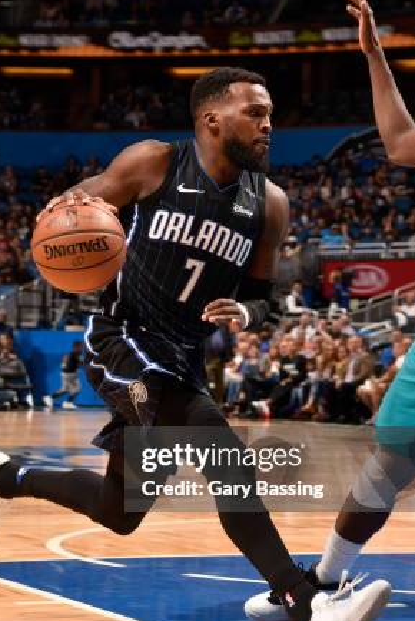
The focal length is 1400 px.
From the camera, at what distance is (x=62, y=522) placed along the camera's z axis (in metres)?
8.78

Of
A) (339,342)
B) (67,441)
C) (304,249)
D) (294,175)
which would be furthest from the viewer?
(294,175)

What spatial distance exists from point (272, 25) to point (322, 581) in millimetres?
30986

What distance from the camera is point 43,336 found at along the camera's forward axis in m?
24.9

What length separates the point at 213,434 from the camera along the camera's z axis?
188 inches

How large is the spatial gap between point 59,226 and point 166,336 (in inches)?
23.1

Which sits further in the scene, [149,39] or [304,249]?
[149,39]

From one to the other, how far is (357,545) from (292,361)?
49.7ft

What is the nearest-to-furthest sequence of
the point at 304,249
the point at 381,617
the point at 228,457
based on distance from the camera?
the point at 228,457 < the point at 381,617 < the point at 304,249

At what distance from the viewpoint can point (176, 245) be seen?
514cm

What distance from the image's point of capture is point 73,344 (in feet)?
80.4

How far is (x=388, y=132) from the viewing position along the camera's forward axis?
5.16 metres

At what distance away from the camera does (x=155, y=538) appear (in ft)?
26.5

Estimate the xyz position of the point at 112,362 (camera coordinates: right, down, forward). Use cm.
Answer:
(-35, 19, 516)

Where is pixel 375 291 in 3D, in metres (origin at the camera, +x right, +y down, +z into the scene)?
(3.05, -0.35, 25.39)

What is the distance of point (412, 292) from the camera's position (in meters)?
22.6

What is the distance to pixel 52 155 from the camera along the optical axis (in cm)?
3681

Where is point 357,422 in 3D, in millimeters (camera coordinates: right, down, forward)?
(1986, 1492, 18559)

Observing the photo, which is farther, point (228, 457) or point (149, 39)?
point (149, 39)

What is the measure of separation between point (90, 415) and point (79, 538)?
45.7 ft

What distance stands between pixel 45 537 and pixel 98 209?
3520 millimetres

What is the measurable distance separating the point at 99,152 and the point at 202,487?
25.7 meters

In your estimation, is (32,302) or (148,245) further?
(32,302)
